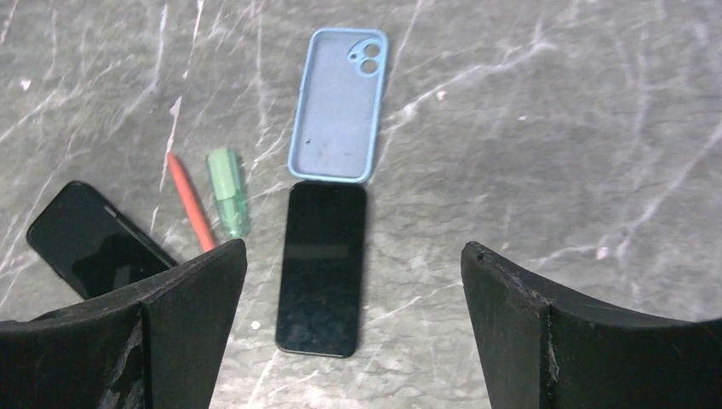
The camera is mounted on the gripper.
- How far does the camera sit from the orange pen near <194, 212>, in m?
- Its depth is about 0.336 metres.
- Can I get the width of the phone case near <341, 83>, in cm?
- Best guess: 7.8 centimetres.
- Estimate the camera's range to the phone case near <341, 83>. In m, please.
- It's about 0.355 metres away.
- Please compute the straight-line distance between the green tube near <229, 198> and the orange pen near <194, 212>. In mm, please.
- About 36 millimetres apart.
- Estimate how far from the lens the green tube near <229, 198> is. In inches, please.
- Roughly 13.1 inches from the viewpoint.
